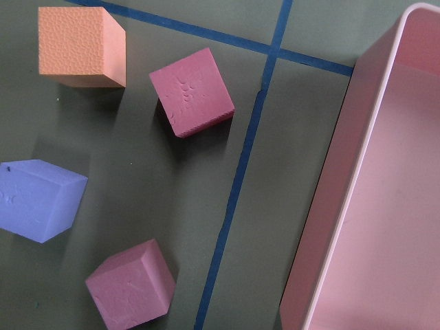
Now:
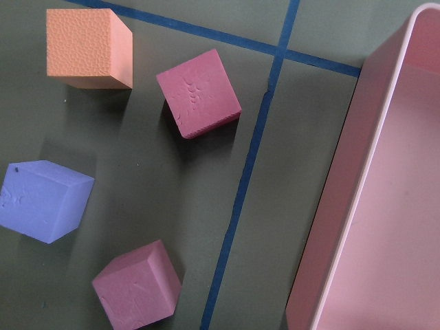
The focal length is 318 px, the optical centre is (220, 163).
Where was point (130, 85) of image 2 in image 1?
[124, 84]
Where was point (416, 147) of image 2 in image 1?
[408, 146]
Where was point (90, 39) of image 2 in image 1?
[82, 37]
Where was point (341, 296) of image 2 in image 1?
[334, 294]
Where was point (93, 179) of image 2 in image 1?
[86, 178]
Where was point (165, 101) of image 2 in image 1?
[158, 100]
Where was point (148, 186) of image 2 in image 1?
[142, 185]
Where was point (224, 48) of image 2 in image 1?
[217, 47]
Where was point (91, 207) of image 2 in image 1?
[84, 207]
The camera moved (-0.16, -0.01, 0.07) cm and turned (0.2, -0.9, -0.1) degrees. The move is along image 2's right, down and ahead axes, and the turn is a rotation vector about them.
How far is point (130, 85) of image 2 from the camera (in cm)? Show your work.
Match in image 1: (124, 84)
Lens distortion: small
Without the rotation = (124, 84) rotated by (-0.2, 0.9, 0.1) degrees = (130, 85)
Shift in x = 130 − 130 = 0 px, too small to triangulate
Depth ≈ 34.3 cm
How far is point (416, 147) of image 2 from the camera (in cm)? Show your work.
Match in image 1: (408, 146)
Lens distortion: small
Without the rotation = (408, 146) rotated by (-0.2, 0.9, 0.1) degrees = (415, 147)
Shift in x = 415 − 416 = -1 px, too small to triangulate
Depth ≈ 34.2 cm
